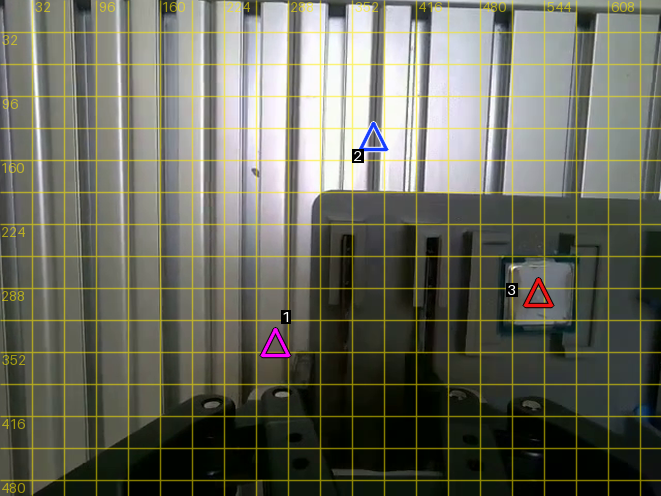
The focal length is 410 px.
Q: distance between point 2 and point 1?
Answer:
It's about 4.5 in.
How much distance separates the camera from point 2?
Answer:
It's about 7.7 in away.
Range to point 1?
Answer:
8.2 in, roughly.
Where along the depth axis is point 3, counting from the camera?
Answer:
That's 7.3 in.
